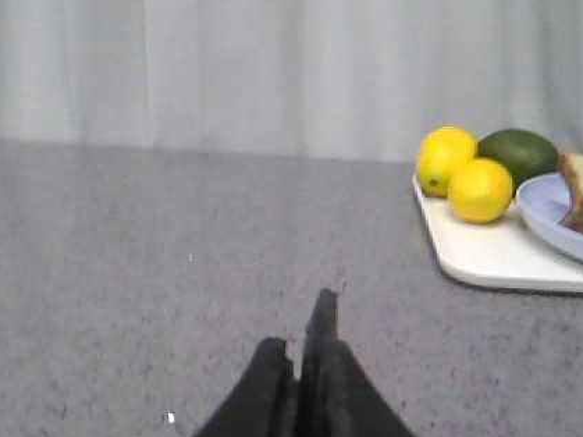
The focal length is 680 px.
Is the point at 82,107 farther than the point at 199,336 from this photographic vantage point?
Yes

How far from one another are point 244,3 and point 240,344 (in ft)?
1.536

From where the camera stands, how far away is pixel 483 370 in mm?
393

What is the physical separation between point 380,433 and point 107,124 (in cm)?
77.9

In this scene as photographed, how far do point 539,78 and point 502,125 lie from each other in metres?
0.065

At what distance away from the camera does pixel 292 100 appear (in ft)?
2.620

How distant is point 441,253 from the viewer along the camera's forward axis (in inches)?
20.52

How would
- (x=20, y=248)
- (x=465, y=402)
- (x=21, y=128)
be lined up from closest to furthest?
(x=465, y=402) → (x=20, y=248) → (x=21, y=128)

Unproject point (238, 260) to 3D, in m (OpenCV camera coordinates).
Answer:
(-0.041, 0.033, 0.528)

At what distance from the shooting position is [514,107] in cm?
79.7

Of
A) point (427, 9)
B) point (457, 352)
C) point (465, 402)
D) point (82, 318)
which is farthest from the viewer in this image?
point (427, 9)

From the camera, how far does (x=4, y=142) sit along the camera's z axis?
2.708ft

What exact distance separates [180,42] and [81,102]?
5.48 inches

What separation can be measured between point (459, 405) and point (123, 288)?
0.245m

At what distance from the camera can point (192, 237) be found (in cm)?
57.0

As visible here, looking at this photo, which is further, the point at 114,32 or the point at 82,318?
the point at 114,32

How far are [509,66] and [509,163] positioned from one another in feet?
0.571

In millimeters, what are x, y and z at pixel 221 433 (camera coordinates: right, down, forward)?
(-9, 27, 86)

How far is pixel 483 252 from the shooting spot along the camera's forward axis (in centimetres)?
55.8

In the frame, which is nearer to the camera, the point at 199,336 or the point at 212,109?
the point at 199,336

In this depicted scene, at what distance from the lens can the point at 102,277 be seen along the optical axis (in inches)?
19.50

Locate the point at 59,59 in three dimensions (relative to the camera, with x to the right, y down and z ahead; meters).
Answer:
(-0.265, -0.182, 0.795)

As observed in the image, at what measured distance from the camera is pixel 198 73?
0.790m
